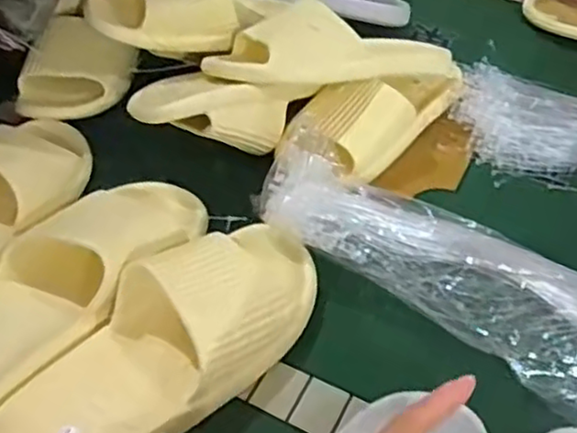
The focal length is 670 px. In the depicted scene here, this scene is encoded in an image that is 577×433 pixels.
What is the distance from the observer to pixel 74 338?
1.569ft

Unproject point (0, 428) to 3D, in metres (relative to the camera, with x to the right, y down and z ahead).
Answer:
(-0.180, 0.133, 0.430)

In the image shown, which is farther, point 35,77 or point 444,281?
point 35,77

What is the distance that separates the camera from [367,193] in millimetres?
573

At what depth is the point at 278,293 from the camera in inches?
19.55

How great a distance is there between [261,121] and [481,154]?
0.220 metres

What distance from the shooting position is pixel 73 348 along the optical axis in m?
0.474

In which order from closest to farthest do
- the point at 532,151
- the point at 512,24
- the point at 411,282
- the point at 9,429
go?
the point at 9,429, the point at 411,282, the point at 532,151, the point at 512,24

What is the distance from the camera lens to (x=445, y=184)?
644 mm

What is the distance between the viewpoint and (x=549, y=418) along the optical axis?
0.463 meters

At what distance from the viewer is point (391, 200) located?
0.569 meters

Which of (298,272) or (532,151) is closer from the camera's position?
(298,272)

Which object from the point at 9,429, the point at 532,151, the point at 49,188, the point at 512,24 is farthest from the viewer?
the point at 512,24

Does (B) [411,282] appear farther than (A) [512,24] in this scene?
No

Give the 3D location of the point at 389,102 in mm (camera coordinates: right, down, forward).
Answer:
(94, -107, 624)

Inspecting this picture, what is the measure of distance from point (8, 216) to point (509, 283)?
0.400m

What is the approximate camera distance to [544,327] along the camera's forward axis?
0.481 meters

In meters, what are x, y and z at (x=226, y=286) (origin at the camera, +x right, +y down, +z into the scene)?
(-0.044, 0.049, 0.479)

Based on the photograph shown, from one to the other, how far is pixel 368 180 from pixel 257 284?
0.187m

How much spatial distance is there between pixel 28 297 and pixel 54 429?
0.369 feet

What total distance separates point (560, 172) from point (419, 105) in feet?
0.505

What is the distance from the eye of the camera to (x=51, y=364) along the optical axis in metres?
0.464

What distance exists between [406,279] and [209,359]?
16.3 centimetres
